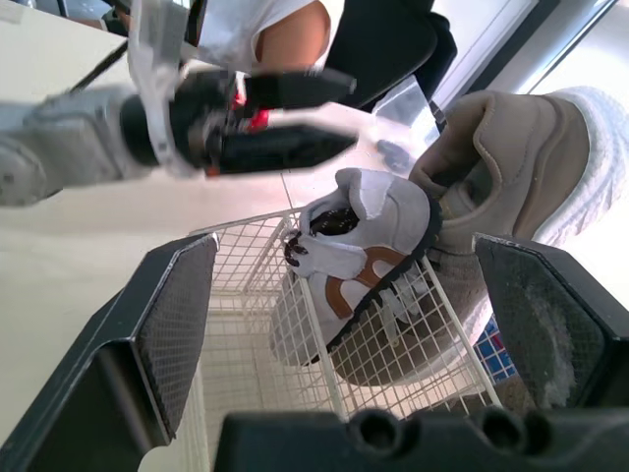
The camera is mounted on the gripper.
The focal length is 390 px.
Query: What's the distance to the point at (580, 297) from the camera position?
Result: 0.064 metres
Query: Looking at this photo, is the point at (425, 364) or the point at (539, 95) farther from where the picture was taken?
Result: The point at (425, 364)
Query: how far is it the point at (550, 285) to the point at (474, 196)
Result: 0.184 metres
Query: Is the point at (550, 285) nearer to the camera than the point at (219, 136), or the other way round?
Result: The point at (550, 285)
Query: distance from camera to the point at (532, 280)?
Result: 0.076 metres
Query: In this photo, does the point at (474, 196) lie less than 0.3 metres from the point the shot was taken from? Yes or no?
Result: Yes
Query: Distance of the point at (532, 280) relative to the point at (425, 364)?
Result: 0.245 metres
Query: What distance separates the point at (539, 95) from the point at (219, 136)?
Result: 0.187 metres
